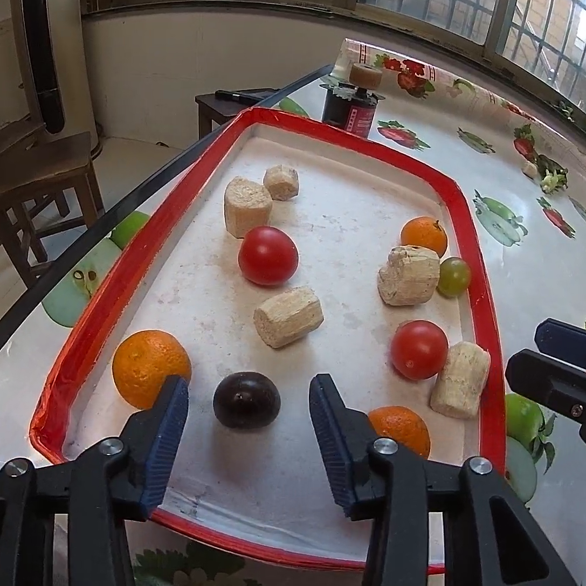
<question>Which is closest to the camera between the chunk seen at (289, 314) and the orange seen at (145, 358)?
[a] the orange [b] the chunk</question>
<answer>[a]</answer>
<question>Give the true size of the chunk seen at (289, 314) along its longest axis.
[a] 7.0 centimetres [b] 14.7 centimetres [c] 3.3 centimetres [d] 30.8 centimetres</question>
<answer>[c]</answer>
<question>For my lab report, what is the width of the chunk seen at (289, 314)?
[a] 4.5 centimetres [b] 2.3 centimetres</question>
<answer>[b]</answer>
